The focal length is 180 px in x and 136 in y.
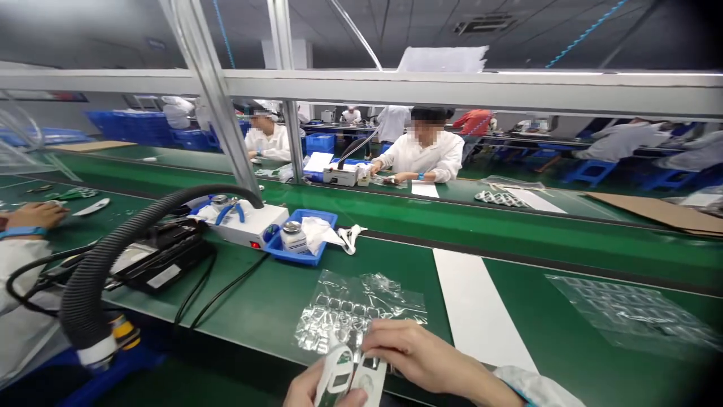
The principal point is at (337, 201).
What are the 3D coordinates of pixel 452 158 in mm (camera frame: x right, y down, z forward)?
(617, -303, 943)

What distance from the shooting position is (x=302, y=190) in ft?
3.054

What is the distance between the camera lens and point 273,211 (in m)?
0.487

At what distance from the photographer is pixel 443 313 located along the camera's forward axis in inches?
13.86

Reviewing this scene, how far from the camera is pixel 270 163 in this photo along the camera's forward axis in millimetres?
1219

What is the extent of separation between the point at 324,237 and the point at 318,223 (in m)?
0.082

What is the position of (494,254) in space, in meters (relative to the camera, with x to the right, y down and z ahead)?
(0.439, 0.199, 0.489)

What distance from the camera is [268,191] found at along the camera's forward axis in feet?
4.472

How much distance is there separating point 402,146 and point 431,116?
277 millimetres

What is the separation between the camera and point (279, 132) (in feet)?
4.057

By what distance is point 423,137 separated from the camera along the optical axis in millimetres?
948

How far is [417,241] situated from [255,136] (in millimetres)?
1374

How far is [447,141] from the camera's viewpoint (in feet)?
3.209

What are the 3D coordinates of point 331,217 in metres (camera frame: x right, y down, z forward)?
(-0.017, 0.069, 0.537)

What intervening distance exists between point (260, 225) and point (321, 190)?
0.511 metres

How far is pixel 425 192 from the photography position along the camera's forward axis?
87.4 cm
